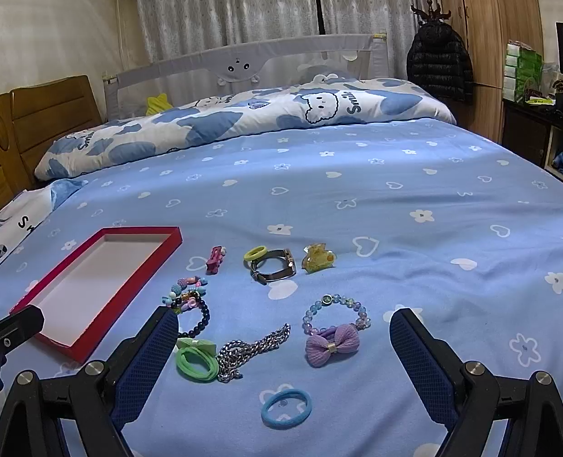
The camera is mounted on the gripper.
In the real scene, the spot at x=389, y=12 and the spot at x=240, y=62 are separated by 1.48 metres, point to point.
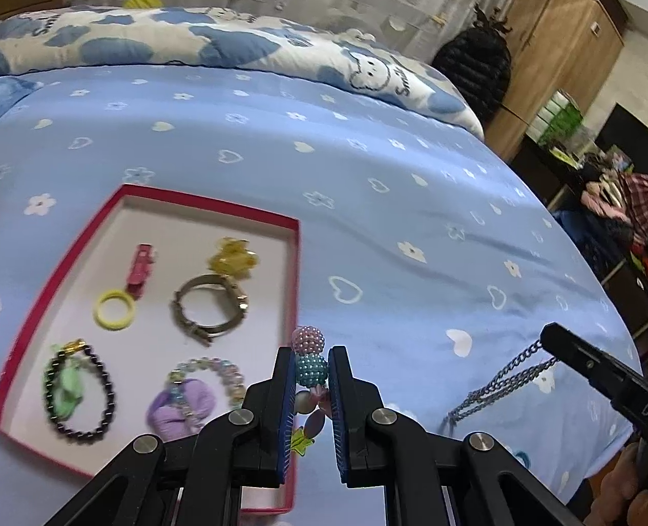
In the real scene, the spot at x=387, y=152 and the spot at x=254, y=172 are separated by 0.34 metres, point to point.
